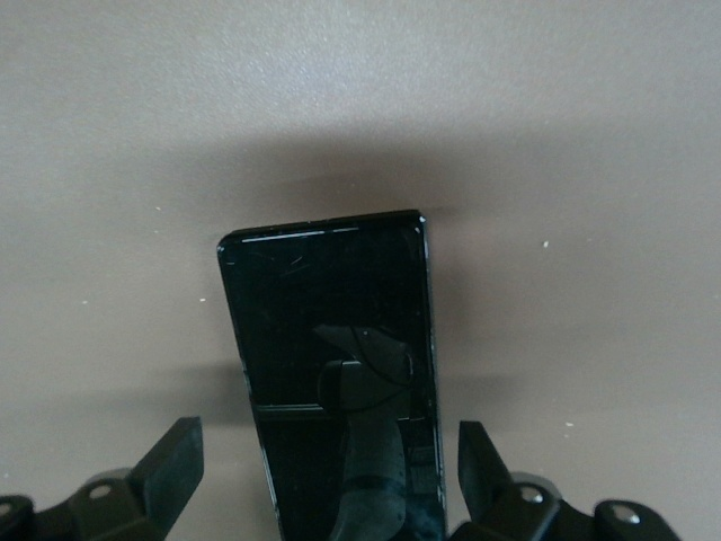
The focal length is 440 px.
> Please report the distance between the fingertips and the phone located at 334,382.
2.3 centimeters
